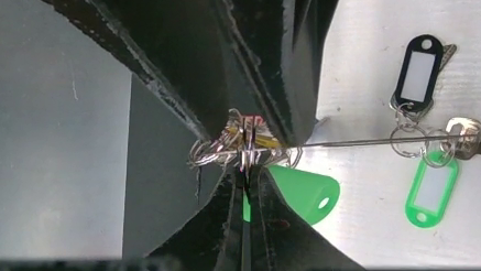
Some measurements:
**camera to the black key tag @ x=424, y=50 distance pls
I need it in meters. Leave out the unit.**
0.293

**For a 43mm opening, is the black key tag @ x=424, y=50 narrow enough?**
Yes.

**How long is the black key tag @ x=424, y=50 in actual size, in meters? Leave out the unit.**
0.048

